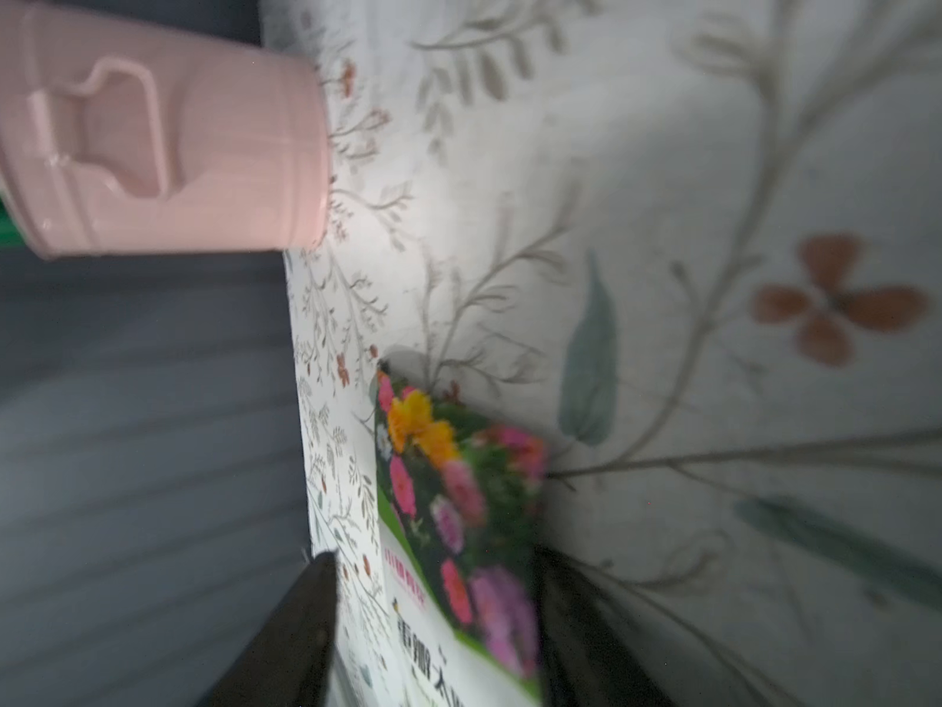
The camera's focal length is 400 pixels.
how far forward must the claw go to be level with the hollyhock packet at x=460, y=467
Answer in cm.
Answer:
0.9 centimeters forward.
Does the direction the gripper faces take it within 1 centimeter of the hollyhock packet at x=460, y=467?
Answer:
no
